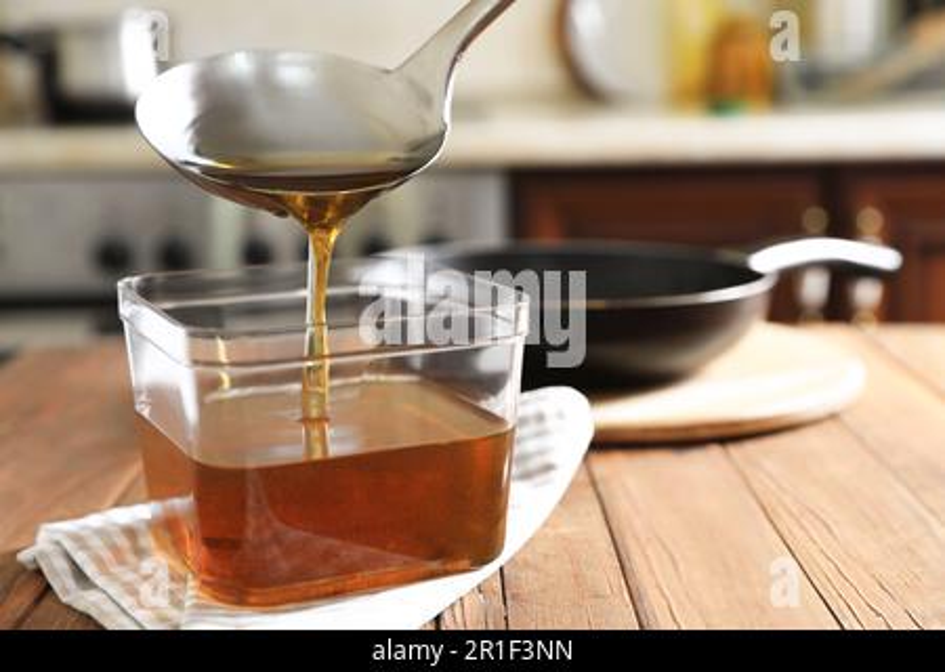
The camera is separated from the wooden cutting board by 1.29 metres.
